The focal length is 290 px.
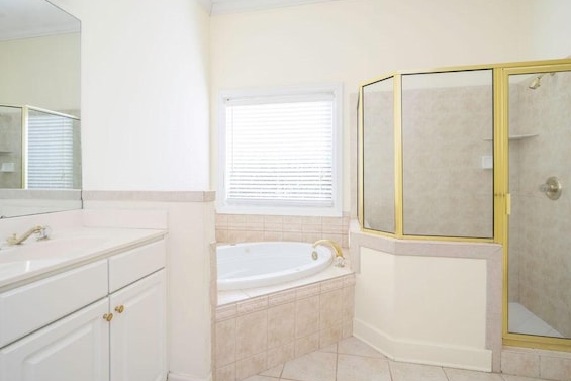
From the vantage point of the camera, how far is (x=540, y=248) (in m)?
1.89

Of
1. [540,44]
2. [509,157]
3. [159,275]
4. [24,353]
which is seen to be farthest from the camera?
[540,44]

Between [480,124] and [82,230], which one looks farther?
[480,124]

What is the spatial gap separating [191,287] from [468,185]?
6.15 ft

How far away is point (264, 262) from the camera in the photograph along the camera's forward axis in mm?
2782

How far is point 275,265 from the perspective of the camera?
9.11 ft

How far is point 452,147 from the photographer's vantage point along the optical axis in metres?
2.04

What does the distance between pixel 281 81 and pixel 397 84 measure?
1.26 m

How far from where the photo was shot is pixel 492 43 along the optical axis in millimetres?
2524

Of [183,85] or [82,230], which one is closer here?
[82,230]

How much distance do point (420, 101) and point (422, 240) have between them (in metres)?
0.97

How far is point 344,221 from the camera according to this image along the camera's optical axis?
2.79 meters

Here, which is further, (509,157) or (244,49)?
(244,49)

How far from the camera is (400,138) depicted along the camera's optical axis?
1.96m

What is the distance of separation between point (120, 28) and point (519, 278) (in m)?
3.02

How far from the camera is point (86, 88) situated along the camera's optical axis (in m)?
1.62

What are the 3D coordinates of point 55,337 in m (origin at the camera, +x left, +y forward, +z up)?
(0.71, 0.88, -0.45)

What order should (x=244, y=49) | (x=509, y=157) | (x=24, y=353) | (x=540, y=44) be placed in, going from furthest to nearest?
(x=244, y=49) > (x=540, y=44) > (x=509, y=157) > (x=24, y=353)

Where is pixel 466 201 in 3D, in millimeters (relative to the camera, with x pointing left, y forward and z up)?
(-1222, 1960, -76)

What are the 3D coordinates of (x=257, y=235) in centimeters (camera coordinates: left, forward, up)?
(29, 294, -46)

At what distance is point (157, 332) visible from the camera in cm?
135

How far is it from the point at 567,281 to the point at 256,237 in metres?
2.35

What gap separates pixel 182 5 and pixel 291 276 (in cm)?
245
